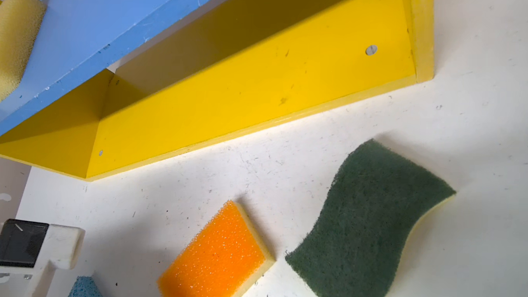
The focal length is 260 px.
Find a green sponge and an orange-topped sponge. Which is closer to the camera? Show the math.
Green sponge: at (385, 191), depth ≈ 18.2 cm
Orange-topped sponge: at (224, 259), depth ≈ 23.8 cm
Compare the depths: 18.2 < 23.8
Closer: green sponge
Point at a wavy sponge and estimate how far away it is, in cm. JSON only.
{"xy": [1, 58], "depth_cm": 26.2}
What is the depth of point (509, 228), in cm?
16.2
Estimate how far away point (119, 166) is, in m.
0.39
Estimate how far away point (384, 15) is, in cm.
23.2
